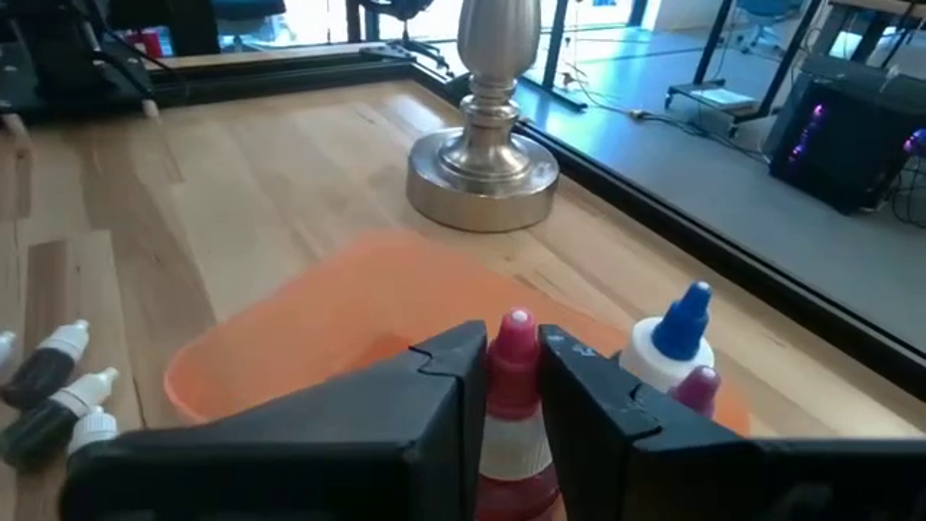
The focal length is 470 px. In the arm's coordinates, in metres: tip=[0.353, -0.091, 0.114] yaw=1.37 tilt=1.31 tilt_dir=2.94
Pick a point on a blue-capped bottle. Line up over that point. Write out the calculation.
Blue-capped bottle: pixel (673, 340)
Where the gripper would land: (517, 341)
Gap right in the image ≈ 0.053 m
Gap up in the image ≈ 0.026 m
Image right, in the arm's axes = (cos(yaw), sin(yaw)) = (cos(1.37), sin(1.37)) = (0.199, 0.980)
Image up, in the arm's axes = (-sin(yaw), cos(yaw)) = (-0.980, 0.199)
Move = gap right * image right + gap up * image up = 0.053 * (0.199, 0.980) + 0.026 * (-0.980, 0.199) = (-0.015, 0.057) m
Goal = tip + move = (0.353, -0.091) + (-0.015, 0.057) = (0.338, -0.034) m
Distance to move = sqrt((-0.015)^2 + 0.057^2) = 0.059 m
Lined up already (within 0.02 m)? 0.059 >= 0.02, so no
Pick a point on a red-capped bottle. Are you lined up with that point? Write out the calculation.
Red-capped bottle: pixel (510, 391)
Where the gripper would land: (517, 341)
Gap right in the image ≈ -0.002 m
Gap up in the image ≈ -0.015 m
Image right, in the arm's axes = (cos(yaw), sin(yaw)) = (cos(1.37), sin(1.37)) = (0.199, 0.980)
Image up, in the arm's axes = (-sin(yaw), cos(yaw)) = (-0.980, 0.199)
Move = gap right * image right + gap up * image up = -0.002 * (0.199, 0.980) + (-0.015) * (-0.980, 0.199) = (0.014, -0.005) m
Goal = tip + move = (0.353, -0.091) + (0.014, -0.005) = (0.367, -0.096) m
Distance to move = sqrt(0.014^2 + (-0.005)^2) = 0.015 m
Lined up (within 0.02 m)? 0.015 < 0.02, so yes
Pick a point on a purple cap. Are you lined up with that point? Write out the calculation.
Purple cap: pixel (698, 390)
Where the gripper would land: (517, 341)
Gap right in the image ≈ 0.058 m
Gap up in the image ≈ 0.014 m (as if seen from straight overhead; perspective puts the point's pixel below the landing spot)
Image right, in the arm's axes = (cos(yaw), sin(yaw)) = (cos(1.37), sin(1.37)) = (0.199, 0.980)
Image up, in the arm's axes = (-sin(yaw), cos(yaw)) = (-0.980, 0.199)
Move = gap right * image right + gap up * image up = 0.058 * (0.199, 0.980) + 0.014 * (-0.980, 0.199) = (-0.002, 0.060) m
Goal = tip + move = (0.353, -0.091) + (-0.002, 0.060) = (0.351, -0.031) m
Distance to move = sqrt((-0.002)^2 + 0.060^2) = 0.060 m
Lined up (within 0.02 m)? 0.060 >= 0.02, so no
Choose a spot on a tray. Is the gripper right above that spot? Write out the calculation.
Tray: pixel (311, 340)
Where the gripper would land: (517, 341)
Gap right in the image ≈ -0.096 m
Gap up in the image ≈ 0.108 m
Image right, in the arm's axes = (cos(yaw), sin(yaw)) = (cos(1.37), sin(1.37)) = (0.199, 0.980)
Image up, in the arm's axes = (-sin(yaw), cos(yaw)) = (-0.980, 0.199)
Move = gap right * image right + gap up * image up = -0.096 * (0.199, 0.980) + 0.108 * (-0.980, 0.199) = (-0.125, -0.073) m
Goal = tip + move = (0.353, -0.091) + (-0.125, -0.073) = (0.228, -0.164) m
Distance to move = sqrt((-0.125)^2 + (-0.073)^2) = 0.145 m
Lined up (within 0.02 m)? 0.145 >= 0.02, so no
